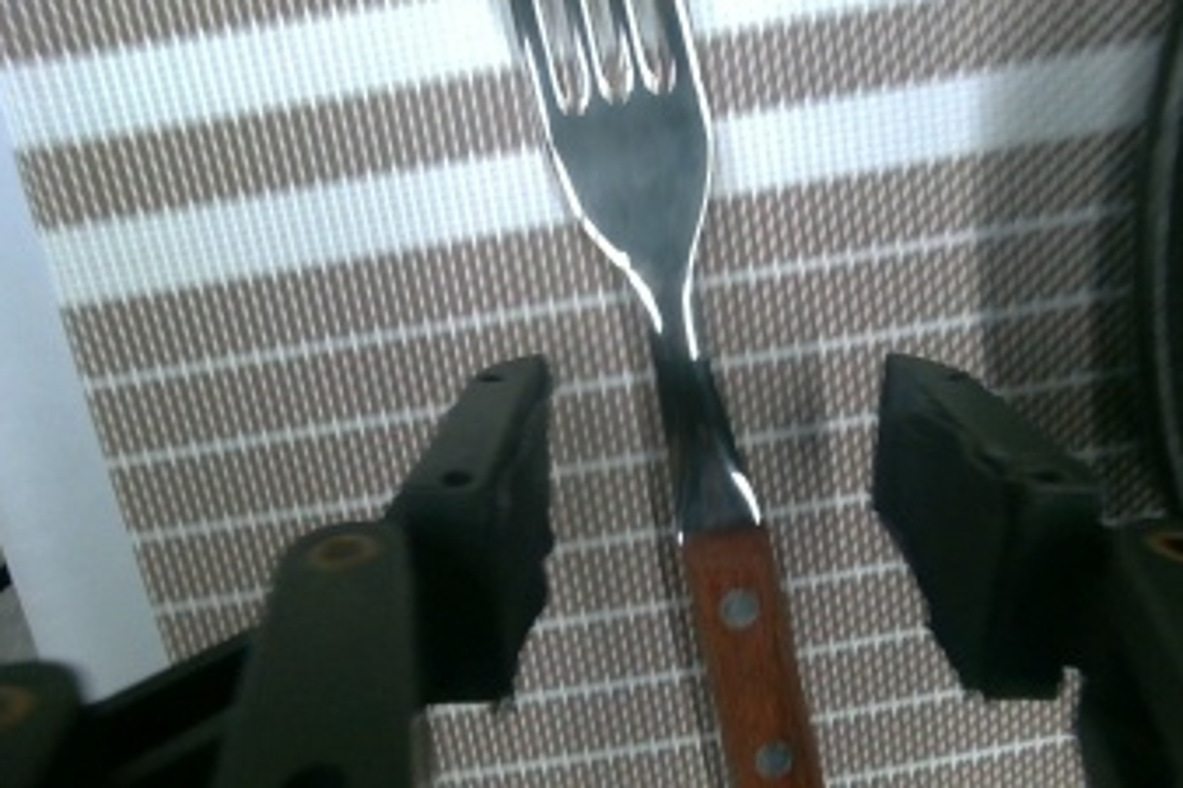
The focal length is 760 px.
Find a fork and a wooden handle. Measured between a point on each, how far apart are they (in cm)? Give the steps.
Fork: pixel (628, 127), depth ≈ 10.9 cm
Wooden handle: pixel (768, 740), depth ≈ 11.9 cm
Gap across the image ≈ 9.6 cm
Depth gap = 11.9 − 10.9 = 1.0 cm
Straight-line distance = √(gap across the image² + depth gap²) = √(9.6² + 1.0²) = 9.7 cm
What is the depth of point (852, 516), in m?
0.124
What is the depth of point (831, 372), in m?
0.119
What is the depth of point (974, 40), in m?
0.109
